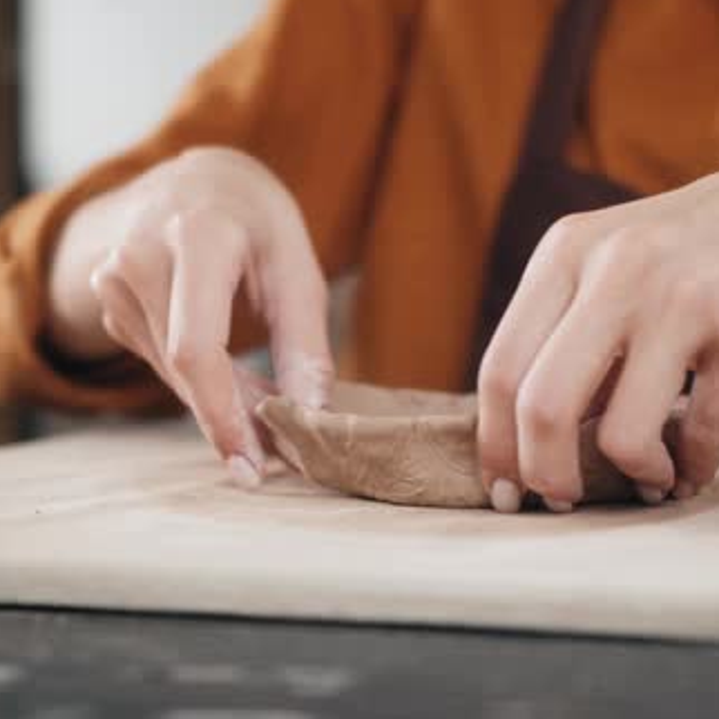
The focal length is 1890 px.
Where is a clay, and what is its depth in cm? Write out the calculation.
Pixel: (405, 449)
Opposite edges: (257, 414), (628, 481)
Apparent size = √((628 - 257)² + (481 - 414)²) = 377 px
True size ≈ 14.4 cm
Distance from the camera = focal length · true size / apparent size = 1890 · 14.4 / 377 = 72.2 cm
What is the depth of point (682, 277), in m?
0.690
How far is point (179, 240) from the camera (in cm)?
82.4
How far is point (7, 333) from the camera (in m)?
1.058
